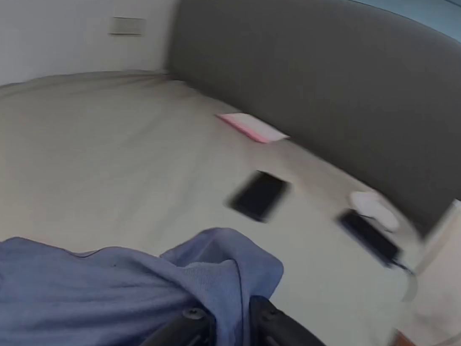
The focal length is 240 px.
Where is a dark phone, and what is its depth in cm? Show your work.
Pixel: (265, 190)
Opposite edges: (245, 185), (274, 205)
Size in the image = sqrt((274 - 245)^2 + (205 - 185)^2) = 35 px
Physical size: about 7.0 cm
Depth = focal length * physical size / size in the image = 240 * 7.0 / 35 = 48.0 cm
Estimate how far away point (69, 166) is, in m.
0.377
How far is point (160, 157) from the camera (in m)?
0.480
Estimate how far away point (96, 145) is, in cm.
45.3
